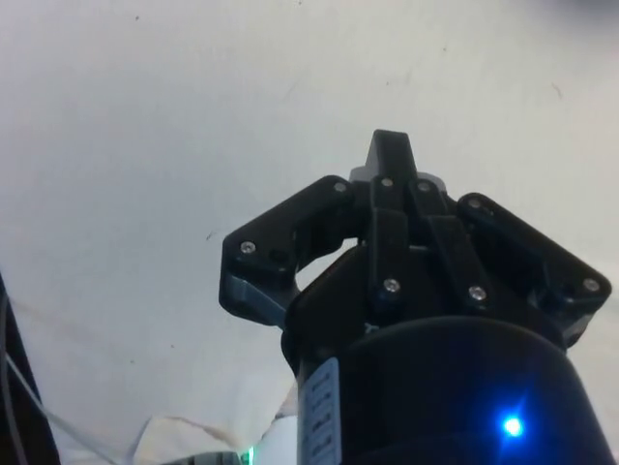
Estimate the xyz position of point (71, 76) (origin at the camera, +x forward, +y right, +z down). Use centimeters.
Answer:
(49.7, -20.1, -14.0)

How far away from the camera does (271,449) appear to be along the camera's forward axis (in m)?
0.75

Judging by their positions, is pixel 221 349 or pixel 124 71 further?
pixel 221 349

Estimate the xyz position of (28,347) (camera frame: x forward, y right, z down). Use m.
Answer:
(0.690, -0.329, 0.121)

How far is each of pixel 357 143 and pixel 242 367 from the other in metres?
0.32

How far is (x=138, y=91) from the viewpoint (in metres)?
0.51

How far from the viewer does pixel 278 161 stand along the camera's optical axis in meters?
0.55

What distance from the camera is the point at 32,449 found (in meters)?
0.81

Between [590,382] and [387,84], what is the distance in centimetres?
47.8

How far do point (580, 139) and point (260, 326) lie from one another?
15.04 inches

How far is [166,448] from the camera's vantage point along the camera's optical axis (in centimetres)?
78.1

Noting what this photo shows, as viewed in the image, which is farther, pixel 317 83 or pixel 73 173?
pixel 73 173

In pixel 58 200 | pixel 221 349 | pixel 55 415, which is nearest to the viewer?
pixel 58 200

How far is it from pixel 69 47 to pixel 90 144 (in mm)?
87

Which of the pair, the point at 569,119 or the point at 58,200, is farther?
the point at 58,200

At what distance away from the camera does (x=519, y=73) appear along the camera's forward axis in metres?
0.50

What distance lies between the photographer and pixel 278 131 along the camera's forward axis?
530 mm

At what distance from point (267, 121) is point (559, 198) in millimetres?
294

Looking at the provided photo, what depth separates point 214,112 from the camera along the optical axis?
51.8 centimetres

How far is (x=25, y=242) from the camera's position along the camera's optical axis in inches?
23.59

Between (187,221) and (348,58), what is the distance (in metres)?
0.22

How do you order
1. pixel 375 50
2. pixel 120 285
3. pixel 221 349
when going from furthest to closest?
pixel 221 349 → pixel 120 285 → pixel 375 50

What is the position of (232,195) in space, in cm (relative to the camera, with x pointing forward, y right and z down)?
(56.9, -7.6, -4.6)
